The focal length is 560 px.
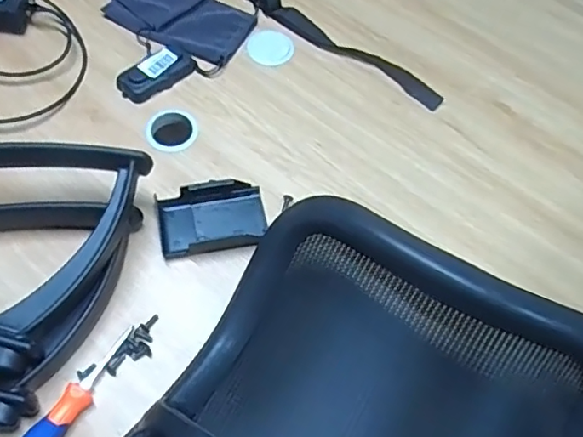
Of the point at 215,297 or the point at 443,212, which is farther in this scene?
the point at 443,212

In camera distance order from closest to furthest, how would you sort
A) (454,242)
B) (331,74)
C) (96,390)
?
(96,390) → (454,242) → (331,74)

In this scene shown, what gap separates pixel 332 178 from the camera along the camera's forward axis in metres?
0.729

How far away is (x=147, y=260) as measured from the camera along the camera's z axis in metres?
0.648

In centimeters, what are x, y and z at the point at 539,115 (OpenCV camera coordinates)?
(34.3, -14.4, 80.8)

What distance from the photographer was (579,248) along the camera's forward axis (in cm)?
71.6

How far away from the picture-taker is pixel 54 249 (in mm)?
652

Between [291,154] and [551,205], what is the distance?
33.6 centimetres

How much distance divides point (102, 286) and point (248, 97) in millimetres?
344

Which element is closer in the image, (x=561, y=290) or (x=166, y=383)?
(x=166, y=383)

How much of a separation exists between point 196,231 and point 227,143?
0.461ft

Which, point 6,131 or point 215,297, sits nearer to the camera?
point 215,297

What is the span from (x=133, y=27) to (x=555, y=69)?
25.32 inches

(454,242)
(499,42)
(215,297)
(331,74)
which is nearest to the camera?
(215,297)

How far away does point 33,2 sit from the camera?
81.7cm

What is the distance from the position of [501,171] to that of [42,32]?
687 mm

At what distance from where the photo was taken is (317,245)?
0.632 meters

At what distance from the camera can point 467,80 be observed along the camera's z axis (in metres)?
0.854

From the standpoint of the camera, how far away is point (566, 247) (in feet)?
2.351

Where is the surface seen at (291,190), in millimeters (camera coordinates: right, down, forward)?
(-1, -35, 709)

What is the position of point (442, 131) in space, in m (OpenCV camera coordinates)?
(0.203, -0.118, 0.776)

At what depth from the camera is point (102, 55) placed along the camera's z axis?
800 millimetres

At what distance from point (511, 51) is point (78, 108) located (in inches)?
26.13
